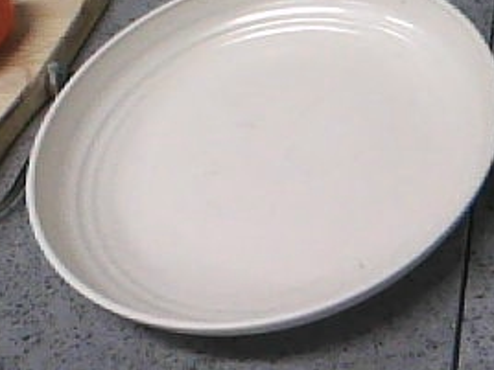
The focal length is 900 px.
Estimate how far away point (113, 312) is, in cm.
31.5
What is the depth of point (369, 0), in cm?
42.2
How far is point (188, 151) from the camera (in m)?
0.399
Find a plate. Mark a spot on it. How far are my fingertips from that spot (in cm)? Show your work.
Where the fingertips would meet: at (277, 302), depth ≈ 11.7 cm
Plate: at (275, 142), depth ≈ 38.9 cm
Forward = object depth - fingertip depth = 38.9 - 11.7 = 27.2 cm
Right of the fingertips ≈ 0.1 cm
Down from the fingertips ≈ 0.5 cm
Straight-line distance = √(forward² + right² + down²) = √(27.2² + 0.1² + 0.5²) = 27.2 cm
